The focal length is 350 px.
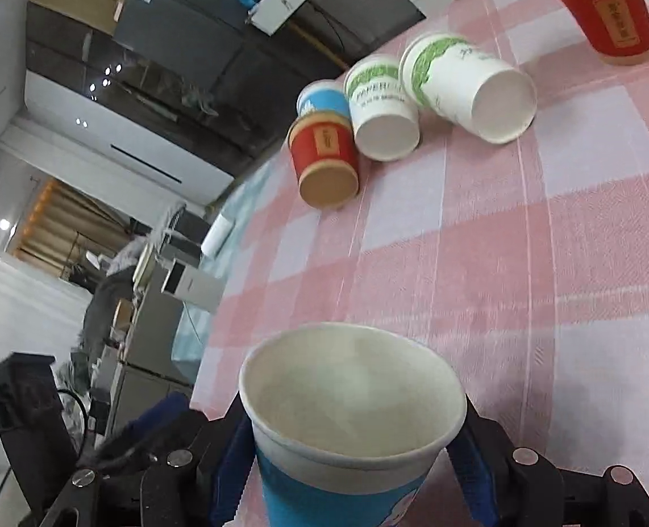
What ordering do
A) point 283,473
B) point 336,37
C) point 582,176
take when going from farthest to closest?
1. point 336,37
2. point 582,176
3. point 283,473

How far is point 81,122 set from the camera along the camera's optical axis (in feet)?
8.276

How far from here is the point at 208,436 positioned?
8.5 centimetres

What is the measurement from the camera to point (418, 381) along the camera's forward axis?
0.113m

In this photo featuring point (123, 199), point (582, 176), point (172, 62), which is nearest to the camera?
point (582, 176)

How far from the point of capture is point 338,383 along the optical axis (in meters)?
0.123

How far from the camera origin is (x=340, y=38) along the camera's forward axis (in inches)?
77.72

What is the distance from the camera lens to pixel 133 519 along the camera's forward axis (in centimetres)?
5.8

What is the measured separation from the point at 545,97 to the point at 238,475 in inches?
10.96

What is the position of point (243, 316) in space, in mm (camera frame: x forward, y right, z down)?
(414, -99, 63)

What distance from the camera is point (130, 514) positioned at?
0.189ft

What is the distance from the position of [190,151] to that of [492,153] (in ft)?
9.972

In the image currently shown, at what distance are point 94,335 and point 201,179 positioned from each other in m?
2.004

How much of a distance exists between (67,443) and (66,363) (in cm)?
181.4

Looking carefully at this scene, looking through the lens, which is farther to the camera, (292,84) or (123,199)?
(123,199)

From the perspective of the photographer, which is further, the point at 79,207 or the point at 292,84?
the point at 79,207

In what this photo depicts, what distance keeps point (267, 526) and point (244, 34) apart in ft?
6.807

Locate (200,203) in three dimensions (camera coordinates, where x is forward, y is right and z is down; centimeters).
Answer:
(347.5, -130.4, -65.4)

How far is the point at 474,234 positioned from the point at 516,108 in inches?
3.62

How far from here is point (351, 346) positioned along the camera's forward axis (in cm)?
12.7

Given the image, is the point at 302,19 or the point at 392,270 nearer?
the point at 392,270

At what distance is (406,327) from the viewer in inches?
8.13

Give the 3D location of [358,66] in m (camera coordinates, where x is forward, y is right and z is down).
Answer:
(0.298, 0.029, -0.192)
